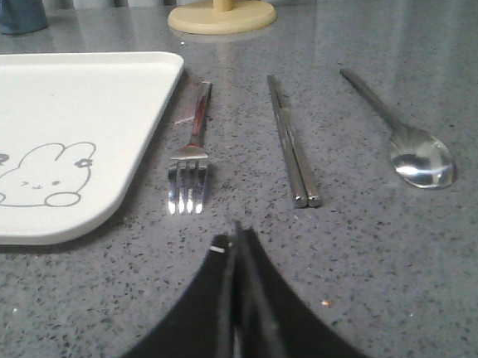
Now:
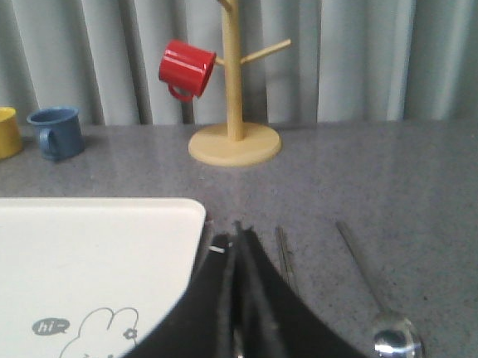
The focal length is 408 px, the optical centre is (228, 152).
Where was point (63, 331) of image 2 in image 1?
[0, 164]
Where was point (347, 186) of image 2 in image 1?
[352, 43]
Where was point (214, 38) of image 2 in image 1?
out of view
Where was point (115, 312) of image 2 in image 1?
[67, 146]
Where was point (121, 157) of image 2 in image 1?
[90, 30]
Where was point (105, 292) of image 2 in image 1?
[57, 130]
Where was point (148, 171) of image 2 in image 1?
[120, 39]
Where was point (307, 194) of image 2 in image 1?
[305, 51]
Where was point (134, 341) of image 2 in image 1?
[88, 169]
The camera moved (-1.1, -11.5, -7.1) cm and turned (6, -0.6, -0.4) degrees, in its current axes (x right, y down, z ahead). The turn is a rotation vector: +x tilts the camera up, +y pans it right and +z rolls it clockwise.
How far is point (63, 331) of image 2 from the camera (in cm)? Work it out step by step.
Match in image 1: (0, 164)
Lens distortion: small
Corrected for the turn = (0, 164) rotated by (-6, 0.6, 0.4) degrees = (3, 205)
Parallax in y = 205 - 331 = -126 px
Pixels from centre = 205 - 152 = 53 px
Depth = (focal length * move down - pixels from centre * move ahead) / parallax = (408 * (-11.5) - 53 * (-7.1)) / (-126) = (-4692 - (-376.3)) / (-126) = -4315.7 / (-126) = 34.3 cm
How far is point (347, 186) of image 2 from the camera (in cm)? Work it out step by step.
Match in image 1: (352, 43)
Lens distortion: small
Corrected for the turn = (352, 43) rotated by (-6, 0.6, 0.4) degrees = (355, 88)
Parallax in y = 88 - 186 = -98 px
Pixels from centre = 88 - 152 = -64 px
Depth = (focal length * move down - pixels from centre * move ahead) / parallax = (408 * (-11.5) - (-64) * (-7.1)) / (-98) = (-4692 - 454.4) / (-98) = -5146.4 / (-98) = 52.5 cm
